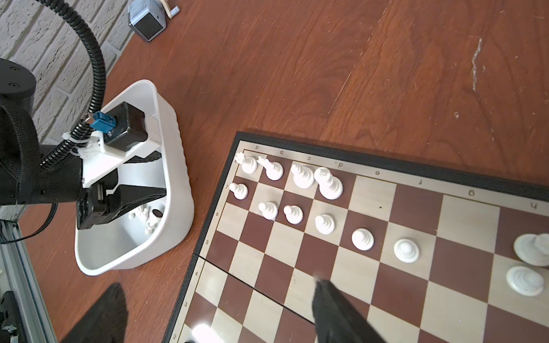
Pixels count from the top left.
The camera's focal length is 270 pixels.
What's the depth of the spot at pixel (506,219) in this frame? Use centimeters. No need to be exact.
23
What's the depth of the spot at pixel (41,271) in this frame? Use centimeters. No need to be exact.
43
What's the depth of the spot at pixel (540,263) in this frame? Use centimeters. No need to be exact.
22
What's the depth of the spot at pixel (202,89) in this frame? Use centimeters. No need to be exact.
42
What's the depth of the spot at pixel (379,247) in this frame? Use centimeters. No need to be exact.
25
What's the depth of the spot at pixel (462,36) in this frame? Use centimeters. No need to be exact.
30
